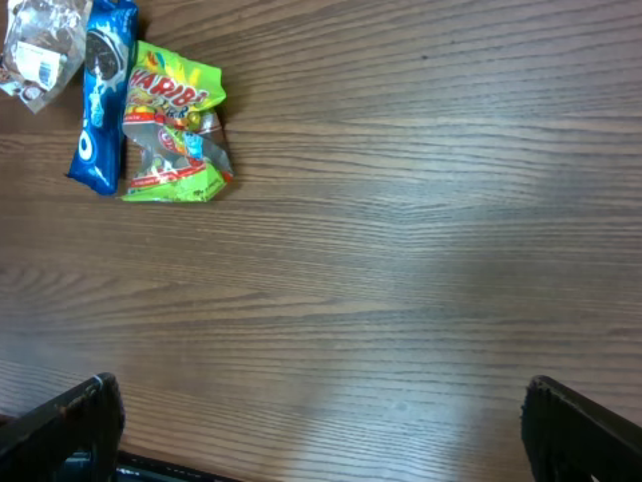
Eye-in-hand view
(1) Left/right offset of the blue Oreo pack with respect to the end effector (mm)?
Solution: left: 204
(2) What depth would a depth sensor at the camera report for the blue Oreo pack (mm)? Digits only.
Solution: 417
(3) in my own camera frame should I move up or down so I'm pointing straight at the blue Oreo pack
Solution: up
